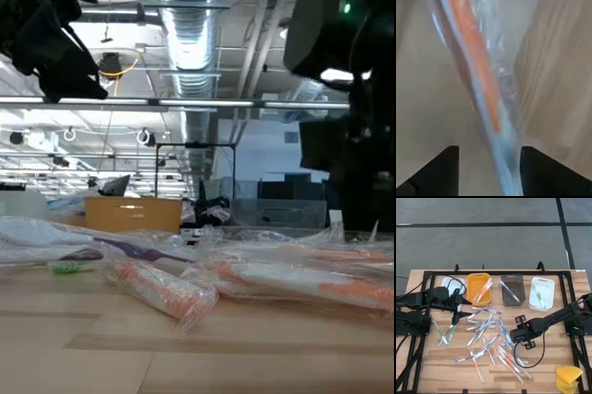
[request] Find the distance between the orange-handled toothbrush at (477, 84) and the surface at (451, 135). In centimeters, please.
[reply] ~2.3 cm
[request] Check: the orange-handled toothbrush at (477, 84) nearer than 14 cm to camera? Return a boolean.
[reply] True
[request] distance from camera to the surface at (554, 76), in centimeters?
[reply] ~12.0 cm
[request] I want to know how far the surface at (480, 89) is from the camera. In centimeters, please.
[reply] ~10.9 cm
